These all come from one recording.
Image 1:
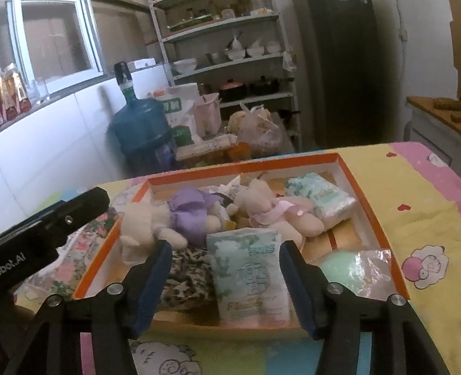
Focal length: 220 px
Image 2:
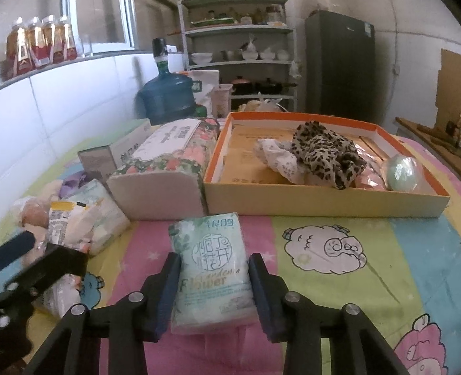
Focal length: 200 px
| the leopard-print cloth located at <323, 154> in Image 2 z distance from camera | 15.7 centimetres |
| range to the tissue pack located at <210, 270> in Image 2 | 10.7 centimetres |
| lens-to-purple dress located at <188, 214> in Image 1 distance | 20.3 centimetres |
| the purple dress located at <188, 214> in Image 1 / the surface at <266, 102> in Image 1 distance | 184.3 centimetres |
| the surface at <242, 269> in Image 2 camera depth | 10.8 centimetres |
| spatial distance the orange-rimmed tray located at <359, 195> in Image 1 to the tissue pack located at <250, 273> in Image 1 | 15.5 centimetres |
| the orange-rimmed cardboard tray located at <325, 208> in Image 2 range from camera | 16.5 centimetres |
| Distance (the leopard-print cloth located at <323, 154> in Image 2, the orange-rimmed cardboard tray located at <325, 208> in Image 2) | 4.7 centimetres |
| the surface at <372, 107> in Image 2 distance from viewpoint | 147.9 centimetres |
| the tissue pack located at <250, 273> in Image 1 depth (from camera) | 14.6 centimetres |
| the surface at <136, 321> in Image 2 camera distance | 5.8 centimetres |
